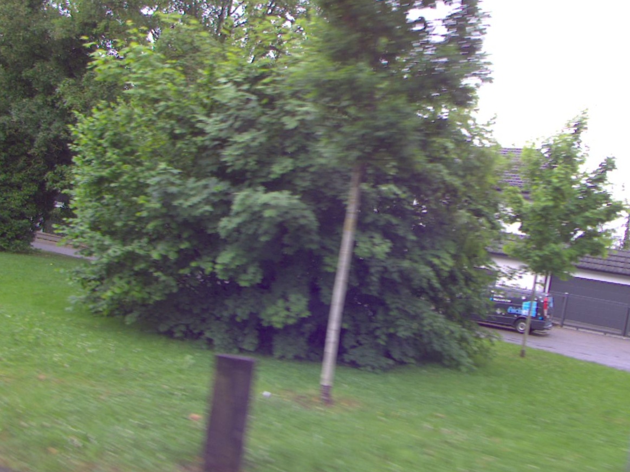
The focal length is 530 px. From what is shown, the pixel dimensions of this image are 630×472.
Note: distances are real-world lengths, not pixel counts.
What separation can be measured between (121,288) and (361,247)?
12.7 ft

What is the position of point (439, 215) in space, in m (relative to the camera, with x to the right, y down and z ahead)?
(2.44, -0.39, 10.42)

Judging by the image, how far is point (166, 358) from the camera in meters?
7.31

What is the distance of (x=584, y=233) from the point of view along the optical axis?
14.8 metres

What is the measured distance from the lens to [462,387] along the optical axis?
331 inches

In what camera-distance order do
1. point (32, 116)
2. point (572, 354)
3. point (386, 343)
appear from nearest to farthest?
point (386, 343), point (572, 354), point (32, 116)

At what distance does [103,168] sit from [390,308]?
5.94 m

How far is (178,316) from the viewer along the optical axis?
30.8ft

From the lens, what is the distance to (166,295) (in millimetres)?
8916

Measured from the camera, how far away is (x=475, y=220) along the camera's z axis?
993cm

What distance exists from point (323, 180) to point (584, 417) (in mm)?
5166

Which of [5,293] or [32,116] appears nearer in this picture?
[5,293]

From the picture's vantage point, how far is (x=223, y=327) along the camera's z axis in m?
9.20

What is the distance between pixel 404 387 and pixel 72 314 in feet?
22.0

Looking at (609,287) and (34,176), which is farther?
(609,287)

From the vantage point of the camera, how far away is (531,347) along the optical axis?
55.6 feet

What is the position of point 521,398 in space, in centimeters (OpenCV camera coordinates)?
(333, 251, 822)

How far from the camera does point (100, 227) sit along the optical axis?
999 centimetres

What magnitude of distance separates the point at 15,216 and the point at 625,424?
26101 millimetres

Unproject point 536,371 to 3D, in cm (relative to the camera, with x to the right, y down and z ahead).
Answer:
(507, 296, 1171)

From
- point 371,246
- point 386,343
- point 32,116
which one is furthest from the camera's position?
point 32,116

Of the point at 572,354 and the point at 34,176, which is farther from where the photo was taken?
the point at 34,176

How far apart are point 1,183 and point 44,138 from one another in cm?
420
